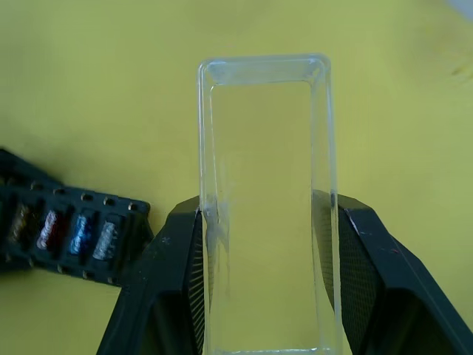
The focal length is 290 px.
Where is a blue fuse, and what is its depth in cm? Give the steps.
Location: (83, 231)
Opposite edges: (77, 254), (87, 217)
Size in pixels = sqrt((87 - 77)^2 + (254 - 217)^2) = 38 px
Physical size: about 2.0 cm
Depth = focal length * physical size / size in pixels = 290 * 2.0 / 38 = 15.3 cm
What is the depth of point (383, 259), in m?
0.06
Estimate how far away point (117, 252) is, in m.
0.15
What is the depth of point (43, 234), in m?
0.16
